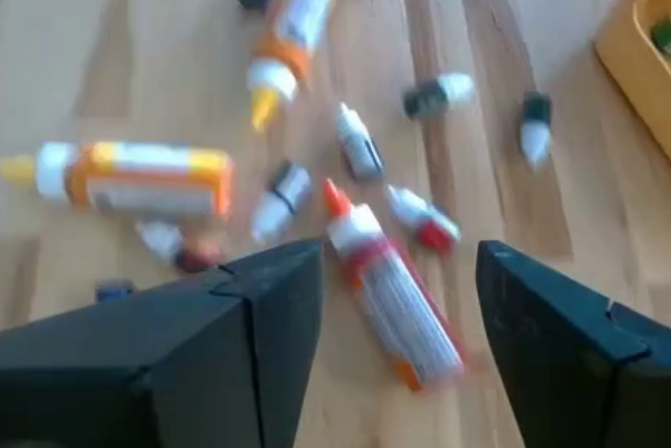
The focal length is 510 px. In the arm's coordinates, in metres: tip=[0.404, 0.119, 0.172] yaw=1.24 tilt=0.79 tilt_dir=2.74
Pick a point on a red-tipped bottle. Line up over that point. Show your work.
Red-tipped bottle: pixel (381, 286)
Spot straight below the gripper: (351, 348)
Error right in the image ≈ 0.013 m
Error up in the image ≈ 0.028 m
Image right, in the arm's axes = (cos(yaw), sin(yaw)) = (cos(1.24), sin(1.24)) = (0.325, 0.946)
Image up, in the arm's axes = (-sin(yaw), cos(yaw)) = (-0.946, 0.325)
Move = error right * image right + error up * image up = 0.013 * (0.325, 0.946) + 0.028 * (-0.946, 0.325) = (-0.022, 0.021) m
Target = tip + move = (0.404, 0.119) + (-0.022, 0.021) = (0.382, 0.140) m
Length of the move = sqrt((-0.022)^2 + 0.021^2) = 0.030 m
Already lined up (within 0.02 m)? 0.030 >= 0.02, so no
